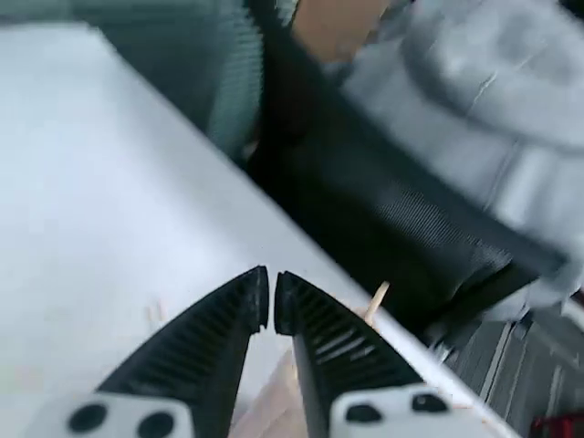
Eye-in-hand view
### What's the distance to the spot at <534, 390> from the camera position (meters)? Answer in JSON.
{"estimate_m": 1.421}

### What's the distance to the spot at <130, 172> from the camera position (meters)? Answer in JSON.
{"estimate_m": 0.489}

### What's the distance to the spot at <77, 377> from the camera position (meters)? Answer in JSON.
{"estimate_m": 0.325}

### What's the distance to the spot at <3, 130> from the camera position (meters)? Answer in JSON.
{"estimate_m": 0.455}

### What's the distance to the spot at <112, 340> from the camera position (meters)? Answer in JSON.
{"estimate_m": 0.354}

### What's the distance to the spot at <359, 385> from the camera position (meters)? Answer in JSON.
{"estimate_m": 0.085}

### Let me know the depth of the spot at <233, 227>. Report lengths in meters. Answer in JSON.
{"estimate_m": 0.494}

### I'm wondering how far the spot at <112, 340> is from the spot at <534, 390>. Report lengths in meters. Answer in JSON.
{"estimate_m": 1.517}

